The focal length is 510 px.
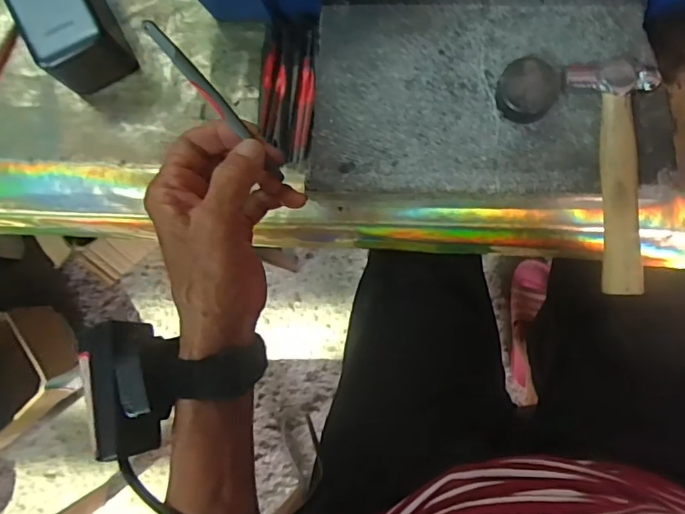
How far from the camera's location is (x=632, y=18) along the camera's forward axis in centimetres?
32.5

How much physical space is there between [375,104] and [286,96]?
0.09m

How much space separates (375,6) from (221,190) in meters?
0.18

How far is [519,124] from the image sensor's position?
1.086 ft

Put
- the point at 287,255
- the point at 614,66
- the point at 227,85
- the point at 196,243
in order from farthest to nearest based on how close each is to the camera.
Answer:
the point at 287,255 > the point at 227,85 > the point at 614,66 > the point at 196,243

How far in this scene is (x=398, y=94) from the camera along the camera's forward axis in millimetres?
343

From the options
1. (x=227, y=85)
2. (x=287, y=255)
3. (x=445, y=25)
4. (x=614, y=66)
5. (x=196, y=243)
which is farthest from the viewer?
(x=287, y=255)

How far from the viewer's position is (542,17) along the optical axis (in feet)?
1.10

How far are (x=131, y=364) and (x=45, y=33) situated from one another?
0.861ft

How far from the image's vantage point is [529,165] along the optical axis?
0.33 meters

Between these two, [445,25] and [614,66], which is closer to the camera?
[614,66]

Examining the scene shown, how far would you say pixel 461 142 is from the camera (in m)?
0.33

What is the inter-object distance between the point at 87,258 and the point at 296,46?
0.58m

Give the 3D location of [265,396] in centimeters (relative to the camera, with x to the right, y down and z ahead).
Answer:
(-12.6, 24.2, 92.8)

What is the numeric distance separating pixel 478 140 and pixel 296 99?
0.487 feet

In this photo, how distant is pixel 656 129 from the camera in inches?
12.44

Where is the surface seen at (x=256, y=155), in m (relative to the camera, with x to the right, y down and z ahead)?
(-0.045, -0.056, 0.288)

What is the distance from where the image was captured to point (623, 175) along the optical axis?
30.3 centimetres

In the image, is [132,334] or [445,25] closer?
[132,334]

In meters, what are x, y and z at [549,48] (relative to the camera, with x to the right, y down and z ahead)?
(0.144, -0.144, 0.332)

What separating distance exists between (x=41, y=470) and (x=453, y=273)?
0.84 metres

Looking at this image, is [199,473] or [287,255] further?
[287,255]

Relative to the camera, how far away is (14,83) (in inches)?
17.31
